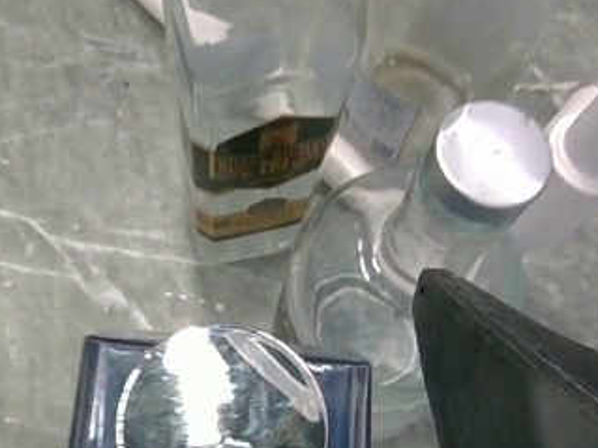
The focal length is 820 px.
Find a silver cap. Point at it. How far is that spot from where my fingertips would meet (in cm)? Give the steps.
Where the fingertips would meet: at (172, 286), depth: about 14.9 cm
Silver cap: at (220, 439), depth: about 11.9 cm
Ahead = object depth - fingertip depth = 11.9 - 14.9 = -3.0 cm
Right of the fingertips: about 0.8 cm
Down from the fingertips: about 1.9 cm
Distance = sqrt(ahead^2 + right^2 + down^2) = sqrt((-3.0)^2 + 0.8^2 + 1.9^2) = 3.6 cm
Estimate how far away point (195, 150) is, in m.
0.337
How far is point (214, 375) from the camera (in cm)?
12.5
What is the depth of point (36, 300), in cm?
45.5
